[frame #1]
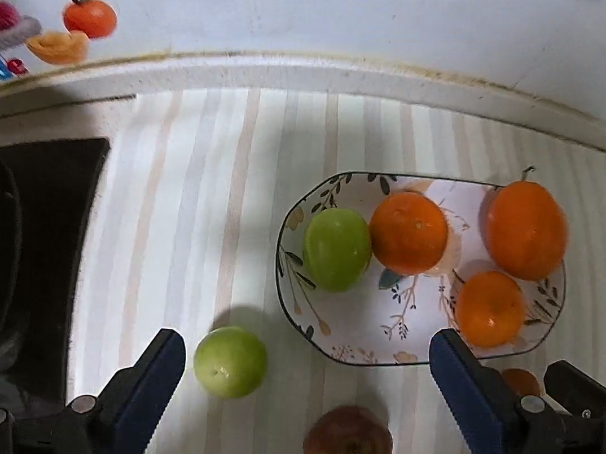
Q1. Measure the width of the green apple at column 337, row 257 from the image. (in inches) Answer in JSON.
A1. {"estimate_in": 2}

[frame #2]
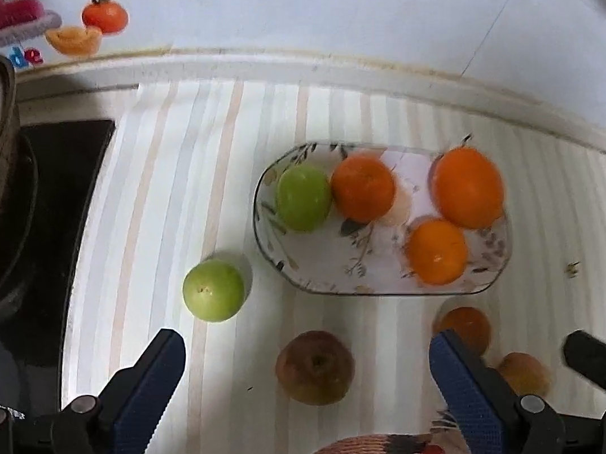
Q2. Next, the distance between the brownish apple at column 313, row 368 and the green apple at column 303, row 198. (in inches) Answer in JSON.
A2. {"estimate_in": 6}

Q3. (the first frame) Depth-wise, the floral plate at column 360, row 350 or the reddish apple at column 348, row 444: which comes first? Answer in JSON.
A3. {"estimate": "reddish apple"}

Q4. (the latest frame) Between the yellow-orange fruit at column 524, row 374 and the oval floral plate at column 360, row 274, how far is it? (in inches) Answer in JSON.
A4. {"estimate_in": 8}

